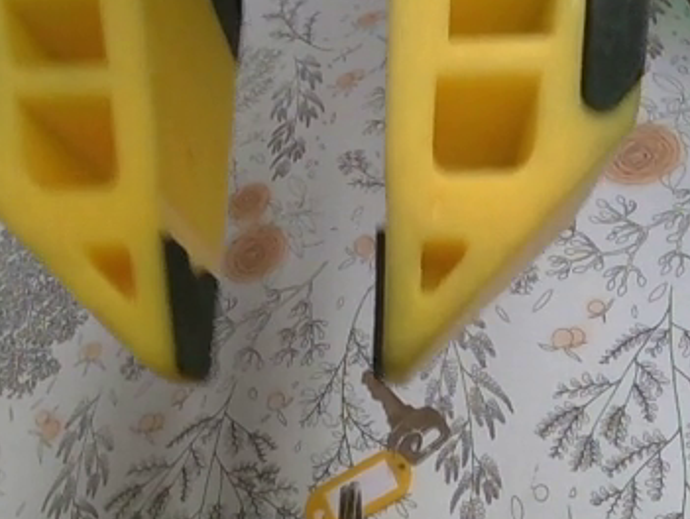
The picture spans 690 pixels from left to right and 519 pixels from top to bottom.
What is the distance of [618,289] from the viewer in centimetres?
33.2

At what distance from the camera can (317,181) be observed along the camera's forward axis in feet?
1.444

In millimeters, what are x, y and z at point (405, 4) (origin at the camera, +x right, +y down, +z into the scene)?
(6, -25, 77)

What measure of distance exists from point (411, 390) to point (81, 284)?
0.872ft

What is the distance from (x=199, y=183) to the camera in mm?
100

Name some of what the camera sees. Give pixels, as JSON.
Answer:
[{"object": "yellow-headed key", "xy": [362, 486]}]

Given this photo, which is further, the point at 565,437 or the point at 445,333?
the point at 565,437

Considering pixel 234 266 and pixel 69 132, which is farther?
pixel 234 266

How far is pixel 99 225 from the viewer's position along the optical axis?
82mm

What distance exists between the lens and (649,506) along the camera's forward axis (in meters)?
0.273

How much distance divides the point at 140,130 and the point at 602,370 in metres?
0.270

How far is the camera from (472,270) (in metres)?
0.080

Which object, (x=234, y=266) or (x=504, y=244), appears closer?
(x=504, y=244)

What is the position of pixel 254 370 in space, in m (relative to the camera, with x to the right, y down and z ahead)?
(-0.044, 0.055, 0.372)

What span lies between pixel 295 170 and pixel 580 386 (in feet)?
0.706

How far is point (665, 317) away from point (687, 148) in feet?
0.311

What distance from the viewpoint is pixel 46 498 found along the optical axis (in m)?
0.367

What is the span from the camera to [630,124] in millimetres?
78
